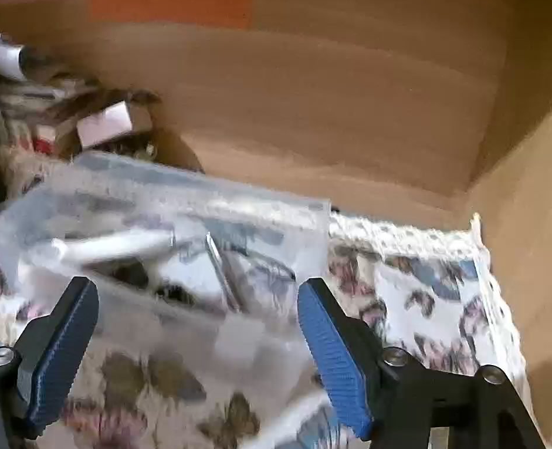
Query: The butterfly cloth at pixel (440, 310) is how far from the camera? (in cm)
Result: It's roughly 33.7 centimetres from the lens.
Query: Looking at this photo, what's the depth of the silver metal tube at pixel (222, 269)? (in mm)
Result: 341 millimetres, roughly.
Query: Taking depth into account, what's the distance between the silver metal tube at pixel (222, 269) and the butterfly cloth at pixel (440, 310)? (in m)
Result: 0.225 metres or so.
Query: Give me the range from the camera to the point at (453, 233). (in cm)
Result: Depth: 40.5 centimetres.
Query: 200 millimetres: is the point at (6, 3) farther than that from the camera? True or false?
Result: true
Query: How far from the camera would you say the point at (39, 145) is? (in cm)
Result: 35.2 centimetres from the camera.
